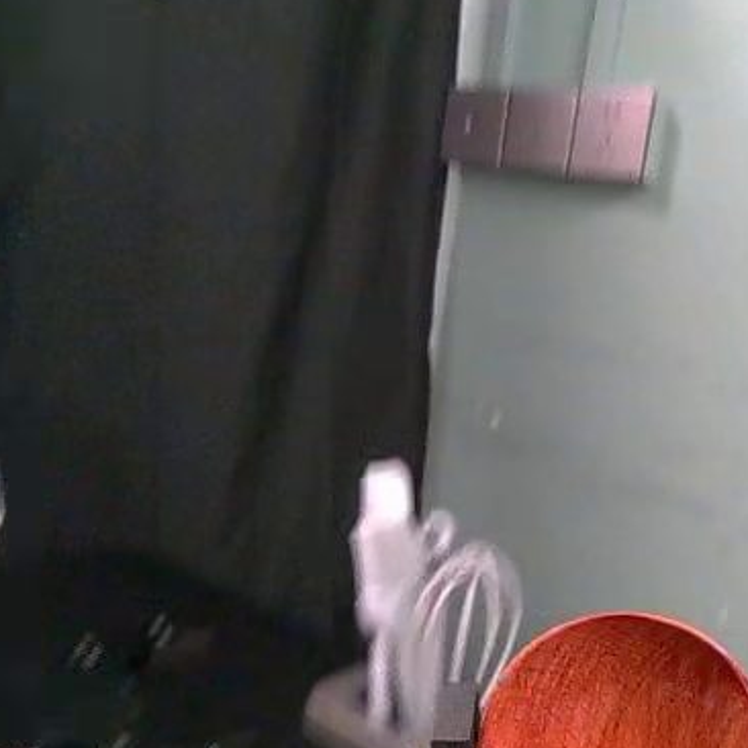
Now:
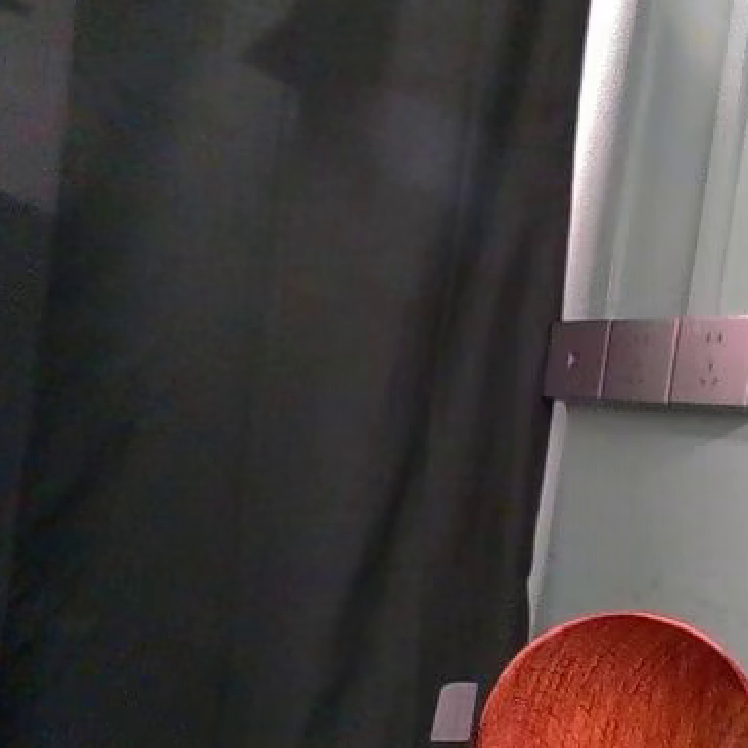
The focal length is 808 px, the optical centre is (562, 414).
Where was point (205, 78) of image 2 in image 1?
out of view
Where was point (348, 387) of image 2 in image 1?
[254, 143]
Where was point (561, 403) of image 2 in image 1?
[455, 165]
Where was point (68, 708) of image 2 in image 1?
[11, 454]
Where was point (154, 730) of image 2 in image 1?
[95, 472]
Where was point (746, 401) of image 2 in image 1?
[639, 173]
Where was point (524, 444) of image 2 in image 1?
[423, 206]
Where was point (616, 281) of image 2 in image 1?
[512, 40]
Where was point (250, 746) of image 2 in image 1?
[185, 483]
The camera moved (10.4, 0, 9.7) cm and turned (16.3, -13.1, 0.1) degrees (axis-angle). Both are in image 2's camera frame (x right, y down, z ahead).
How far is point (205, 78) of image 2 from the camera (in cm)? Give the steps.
In image 1: out of view, so can't triangulate
Depth ≈ 74.1 cm
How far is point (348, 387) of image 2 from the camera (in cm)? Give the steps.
In image 1: (254, 143)
Lens distortion: small
With the camera's turn undone = (254, 143) rotated by (-16.3, 13.1, -0.1) degrees = (462, 391)
Disparity in x = 462 - 348 = 114 px
Pixels from centre = 462 - 562 = -100 px
Depth = (focal length × move right - pixels from centre × move ahead) / disparity = (808 × 10.4 - (-100) × 9.7) / 114 = (8403.2 - (-970)) / 114 = 9373.2 / 114 = 82.2 cm
